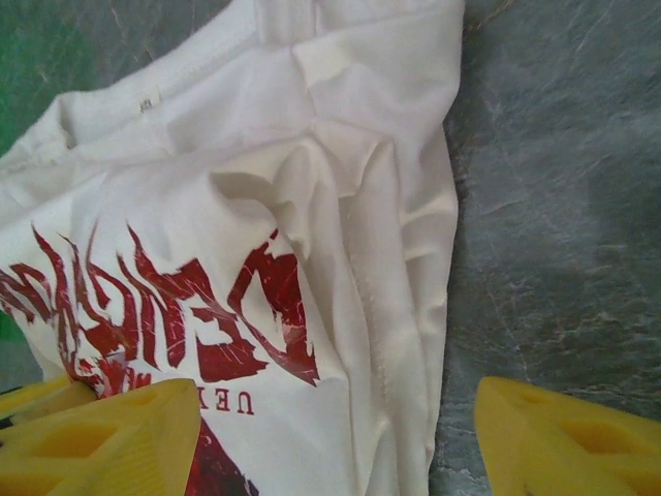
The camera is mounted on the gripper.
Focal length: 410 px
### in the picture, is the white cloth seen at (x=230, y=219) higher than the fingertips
Yes.

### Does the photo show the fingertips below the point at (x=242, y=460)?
No.

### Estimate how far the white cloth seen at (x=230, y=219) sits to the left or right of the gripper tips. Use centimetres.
2.6 cm to the left to line up with the white cloth seen at (x=230, y=219).

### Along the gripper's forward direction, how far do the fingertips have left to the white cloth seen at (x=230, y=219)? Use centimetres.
Estimated 2.4 cm.

